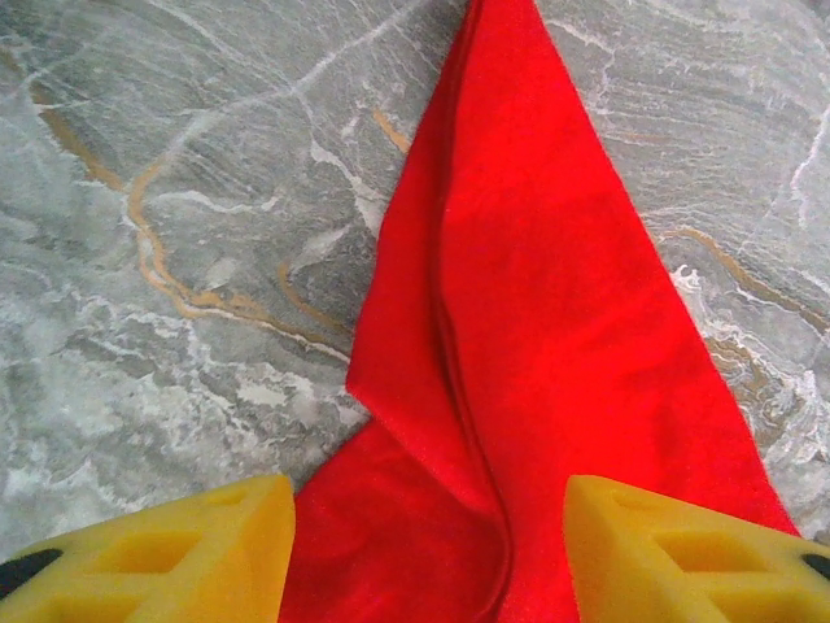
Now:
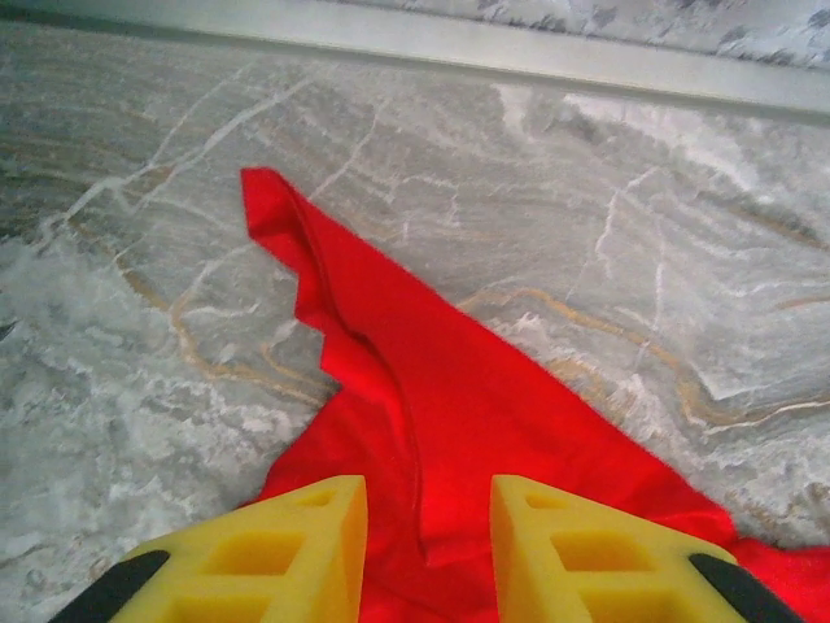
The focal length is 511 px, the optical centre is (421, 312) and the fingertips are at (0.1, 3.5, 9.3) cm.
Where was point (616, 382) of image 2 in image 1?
[783, 379]
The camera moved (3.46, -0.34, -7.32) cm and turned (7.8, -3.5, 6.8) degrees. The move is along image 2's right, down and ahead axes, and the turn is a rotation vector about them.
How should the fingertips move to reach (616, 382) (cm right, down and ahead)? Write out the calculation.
Match in image 1: (783, 379)
Lens distortion: small
Corrected for the turn = (783, 379) rotated by (-7.8, 3.5, -6.8) degrees = (851, 407)
Parallax in x = 851 − 616 = 235 px
Pixels from centre = 851 − 421 = 430 px
Depth = (focal length × move right − pixels from centre × move ahead) / parallax = (511 × 3.46 − 430 × (-7.32)) / 235 = (1768.06 − (-3147.6)) / 235 = 4915.66 / 235 = 20.9 cm
Right of the camera = (x − centre x) × depth / focal length = (616 − 421) × 20.9 / 511 = 8.0 cm
Down from the camera = (y − centre y) × depth / focal length = (382 − 312) × 20.9 / 511 = 2.9 cm
From the fingertips = (right, down, depth) − fingertips = (8.0, 2.9, 20.9) − (0.1, 3.5, 9.3) = (7.9, -0.6, 11.6) cm
Is that point where the fingertips would close? no
